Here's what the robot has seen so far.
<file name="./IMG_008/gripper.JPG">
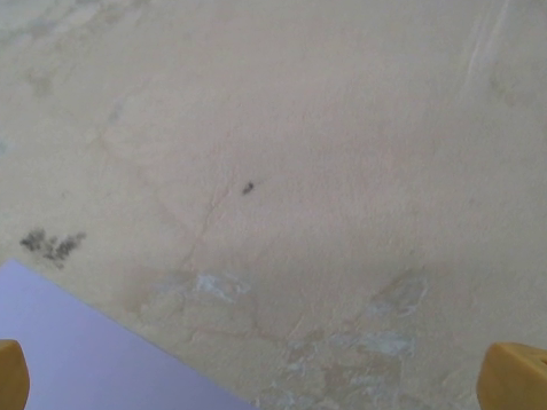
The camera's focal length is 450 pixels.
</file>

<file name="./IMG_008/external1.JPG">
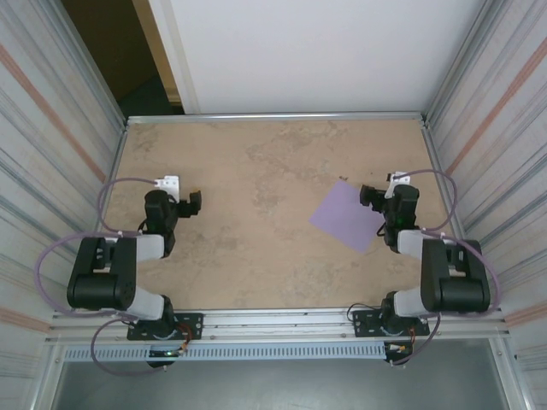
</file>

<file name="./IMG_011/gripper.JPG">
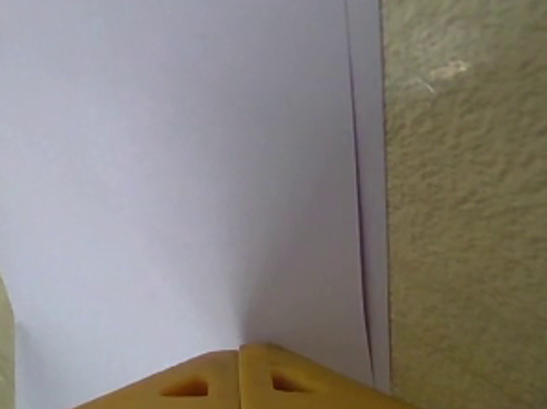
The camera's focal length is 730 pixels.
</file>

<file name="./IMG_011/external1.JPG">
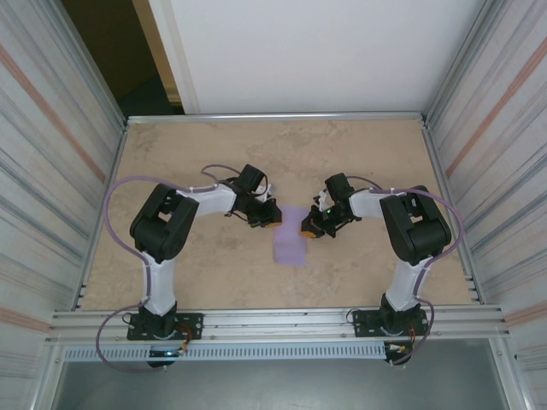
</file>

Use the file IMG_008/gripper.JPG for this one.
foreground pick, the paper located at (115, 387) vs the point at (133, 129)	the paper located at (115, 387)
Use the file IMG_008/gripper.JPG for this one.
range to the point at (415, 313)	18.4 cm
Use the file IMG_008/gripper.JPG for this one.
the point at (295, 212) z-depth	21.6 cm
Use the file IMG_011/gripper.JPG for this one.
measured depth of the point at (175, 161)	8.2 cm
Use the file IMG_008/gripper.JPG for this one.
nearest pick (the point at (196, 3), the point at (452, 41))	the point at (452, 41)
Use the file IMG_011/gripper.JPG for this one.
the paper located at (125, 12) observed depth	7.2 cm
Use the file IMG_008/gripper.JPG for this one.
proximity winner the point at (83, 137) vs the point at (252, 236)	the point at (252, 236)
